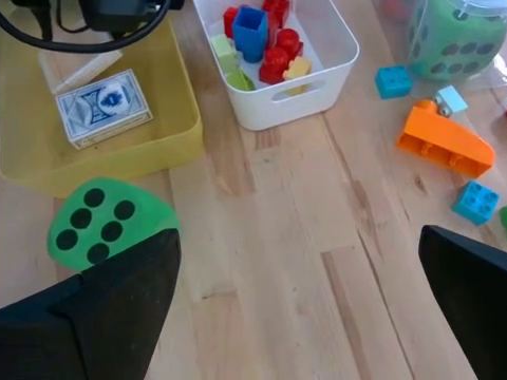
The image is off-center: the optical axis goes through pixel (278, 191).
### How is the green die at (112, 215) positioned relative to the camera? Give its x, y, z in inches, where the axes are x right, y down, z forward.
-5.1, 0.9, 10.8

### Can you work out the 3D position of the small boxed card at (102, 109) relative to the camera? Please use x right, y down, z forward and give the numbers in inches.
-7.6, -3.5, 15.0

